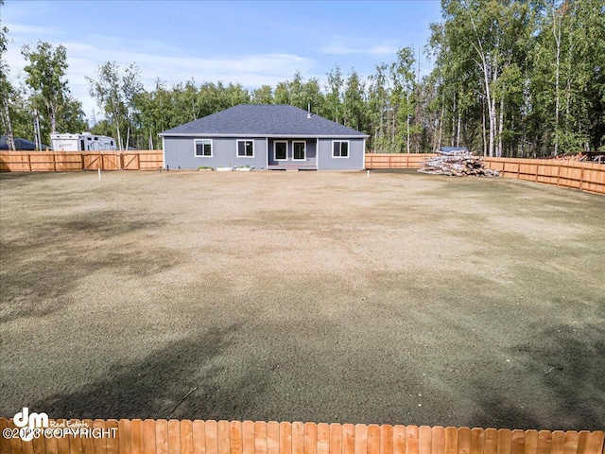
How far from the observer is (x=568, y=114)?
129ft

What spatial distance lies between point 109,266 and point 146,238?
8.44 feet

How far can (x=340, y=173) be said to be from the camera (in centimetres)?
3522

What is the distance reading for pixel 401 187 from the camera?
80.4 ft

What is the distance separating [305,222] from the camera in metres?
14.4

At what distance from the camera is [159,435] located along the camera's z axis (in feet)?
9.93

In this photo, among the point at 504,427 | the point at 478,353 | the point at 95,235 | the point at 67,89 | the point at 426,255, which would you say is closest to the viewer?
the point at 504,427

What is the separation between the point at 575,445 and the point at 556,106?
4512 cm

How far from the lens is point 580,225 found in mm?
14266

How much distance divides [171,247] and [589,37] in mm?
43654

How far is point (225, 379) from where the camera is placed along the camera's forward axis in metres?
5.16

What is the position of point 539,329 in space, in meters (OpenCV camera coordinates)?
(3.57, 1.55, 6.53)

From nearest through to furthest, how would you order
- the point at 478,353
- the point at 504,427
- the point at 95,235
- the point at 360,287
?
the point at 504,427
the point at 478,353
the point at 360,287
the point at 95,235

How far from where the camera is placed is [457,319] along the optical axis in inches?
271

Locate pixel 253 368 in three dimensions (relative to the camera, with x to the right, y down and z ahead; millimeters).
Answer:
(-608, 1764, 5410)

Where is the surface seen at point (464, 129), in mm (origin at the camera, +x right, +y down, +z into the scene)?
(23802, -14365, 63625)

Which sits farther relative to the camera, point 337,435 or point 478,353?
point 478,353

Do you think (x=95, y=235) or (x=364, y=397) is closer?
(x=364, y=397)

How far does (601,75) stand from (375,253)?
1665 inches

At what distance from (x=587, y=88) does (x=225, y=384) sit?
48294 mm

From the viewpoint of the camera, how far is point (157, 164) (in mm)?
39219

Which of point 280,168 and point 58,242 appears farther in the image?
point 280,168

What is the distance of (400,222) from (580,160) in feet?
79.4
